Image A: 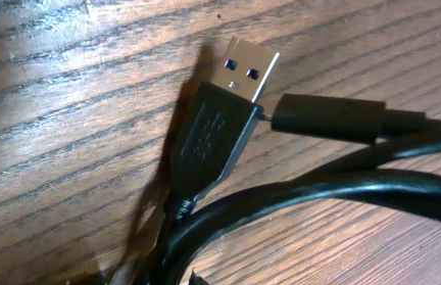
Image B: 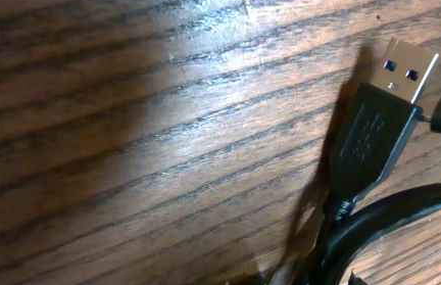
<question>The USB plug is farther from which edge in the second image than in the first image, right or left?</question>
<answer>left</answer>
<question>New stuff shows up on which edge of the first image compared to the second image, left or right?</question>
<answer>right</answer>
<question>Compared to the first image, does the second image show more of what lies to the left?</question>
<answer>yes</answer>
